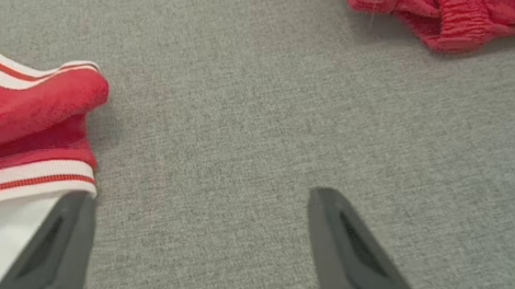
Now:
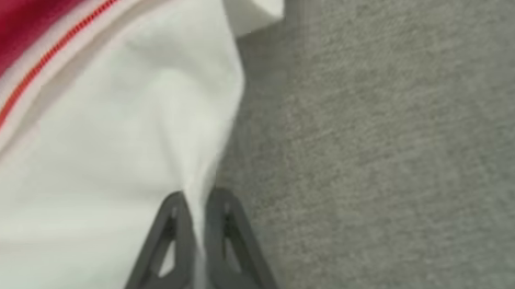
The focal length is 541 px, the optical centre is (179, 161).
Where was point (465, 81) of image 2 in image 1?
[176, 270]
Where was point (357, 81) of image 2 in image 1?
[117, 261]
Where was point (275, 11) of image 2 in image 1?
hidden
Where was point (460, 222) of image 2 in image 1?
out of view
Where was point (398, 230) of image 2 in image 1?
out of view
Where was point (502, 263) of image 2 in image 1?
out of view
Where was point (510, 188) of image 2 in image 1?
out of view
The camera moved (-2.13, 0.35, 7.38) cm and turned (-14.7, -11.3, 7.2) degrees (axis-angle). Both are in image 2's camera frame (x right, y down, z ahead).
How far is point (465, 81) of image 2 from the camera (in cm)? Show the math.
Same point in image 1: (176, 270)
Lens distortion: small
With the camera's turn undone = (176, 270) rotated by (14.7, 11.3, -7.2) degrees = (288, 123)
Shift in x = 288 − 465 = -177 px
Pixels from centre = 288 − 179 = 109 px
Depth = (focal length × move right − pixels from centre × move ahead) ÷ shift = (541 × (-2.13) − 109 × 7.38) ÷ (-177) = (-1152.33 − 804.42) ÷ (-177) = -1956.75 ÷ (-177) = 11.1 cm
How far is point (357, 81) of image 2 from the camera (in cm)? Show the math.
Same point in image 1: (117, 261)
Lens distortion: small
With the camera's turn undone = (117, 261) rotated by (14.7, 11.3, -7.2) degrees = (229, 121)
Shift in x = 229 − 357 = -128 px
Pixels from centre = 229 − 179 = 50 px
Depth = (focal length × move right − pixels from centre × move ahead) ÷ shift = (541 × (-2.13) − 50 × 7.38) ÷ (-128) = (-1152.33 − 369) ÷ (-128) = -1521.33 ÷ (-128) = 11.9 cm
